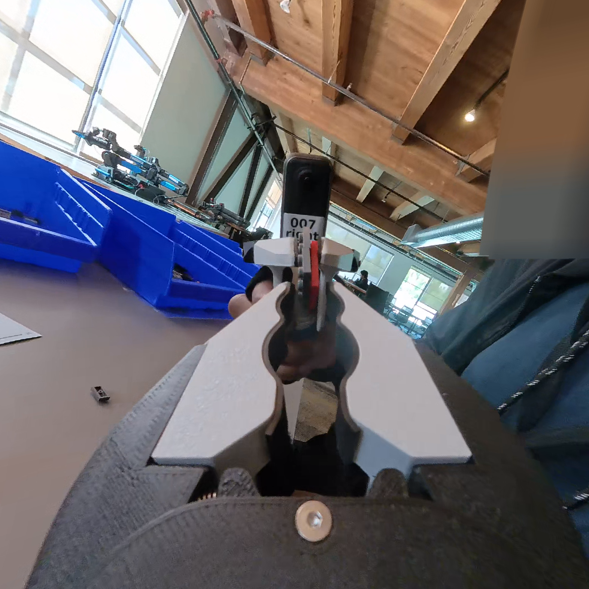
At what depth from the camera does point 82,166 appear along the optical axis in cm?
234.1

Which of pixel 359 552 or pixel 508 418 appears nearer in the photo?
pixel 359 552

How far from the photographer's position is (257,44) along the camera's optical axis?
4666 millimetres

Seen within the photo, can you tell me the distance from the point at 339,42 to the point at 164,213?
3948 mm

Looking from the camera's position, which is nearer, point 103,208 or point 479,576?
point 479,576

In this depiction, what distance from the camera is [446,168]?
4.81m

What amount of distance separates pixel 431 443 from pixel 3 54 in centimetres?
382.4

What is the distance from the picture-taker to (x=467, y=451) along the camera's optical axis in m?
0.06

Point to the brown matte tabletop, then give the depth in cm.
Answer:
[31,405], 21.1 cm

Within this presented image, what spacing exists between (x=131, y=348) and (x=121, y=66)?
4.37 metres

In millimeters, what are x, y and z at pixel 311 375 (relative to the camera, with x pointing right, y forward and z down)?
(17, 287, 80)

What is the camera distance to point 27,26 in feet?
8.68

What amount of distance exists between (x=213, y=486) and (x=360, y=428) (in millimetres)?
34

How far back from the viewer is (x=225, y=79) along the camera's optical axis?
5.30 meters

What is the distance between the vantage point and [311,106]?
498.1 centimetres

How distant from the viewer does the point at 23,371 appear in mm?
237

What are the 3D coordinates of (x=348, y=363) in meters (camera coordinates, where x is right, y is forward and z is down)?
(0.019, 0.103, 0.025)

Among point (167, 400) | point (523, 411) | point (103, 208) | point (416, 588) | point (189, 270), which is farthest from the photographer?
point (189, 270)
